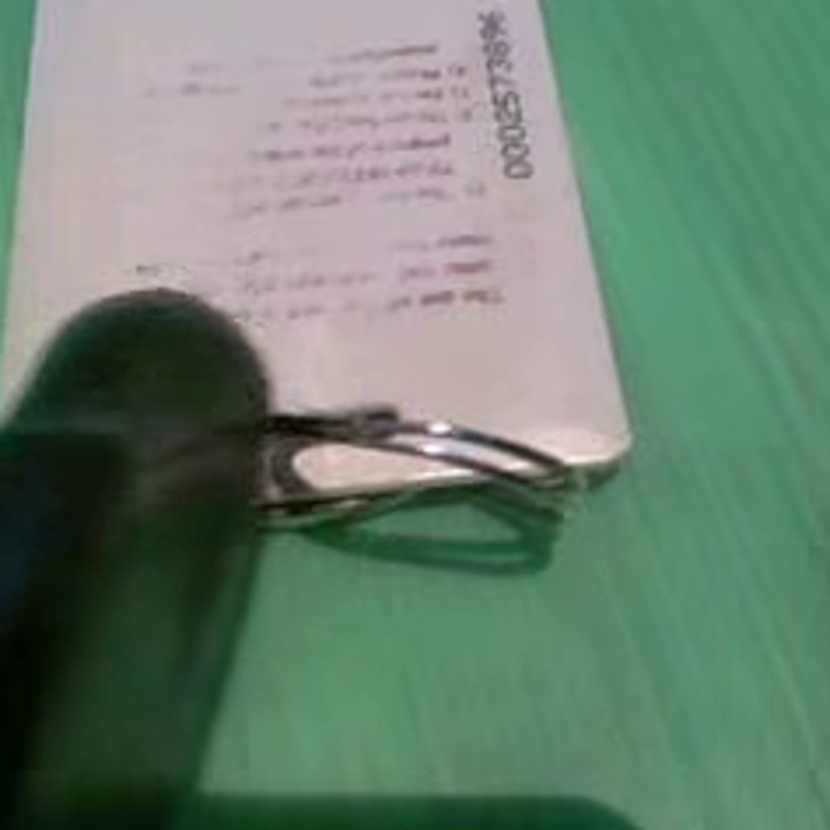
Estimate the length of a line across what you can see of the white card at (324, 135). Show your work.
Actual size: about 4.9 cm
Edges: (30, 106), (567, 160)
Size in pixels = sqrt((567 - 30)^2 + (160 - 106)^2) = 540 px
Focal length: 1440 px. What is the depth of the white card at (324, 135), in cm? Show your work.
Depth = focal length * actual size / size in pixels = 1440 * 4.9 / 540 = 13.1 cm
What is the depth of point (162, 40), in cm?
13.6
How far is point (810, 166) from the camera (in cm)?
13.4
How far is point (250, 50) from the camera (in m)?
0.135
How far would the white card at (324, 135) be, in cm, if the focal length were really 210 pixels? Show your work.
Depth = focal length * actual size / size in pixels = 210 * 4.9 / 540 = 1.9 cm
